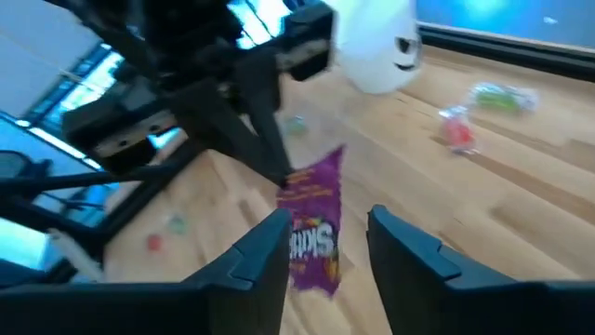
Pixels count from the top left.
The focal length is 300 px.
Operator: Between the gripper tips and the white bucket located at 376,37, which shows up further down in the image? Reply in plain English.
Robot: In the image, the gripper tips appear further down.
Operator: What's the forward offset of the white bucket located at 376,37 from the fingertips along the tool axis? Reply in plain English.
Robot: Looking down the gripper's axis, the fingertips are behind the white bucket located at 376,37 by 32.5 cm.
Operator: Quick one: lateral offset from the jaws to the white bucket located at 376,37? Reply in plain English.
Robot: Centering the tool tip on the white bucket located at 376,37 calls for a sideways translation of 8.4 cm right.
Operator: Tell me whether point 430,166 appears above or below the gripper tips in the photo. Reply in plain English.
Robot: Point 430,166 appears above the gripper tips in the photo.
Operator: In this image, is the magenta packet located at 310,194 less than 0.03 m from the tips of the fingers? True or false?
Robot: False
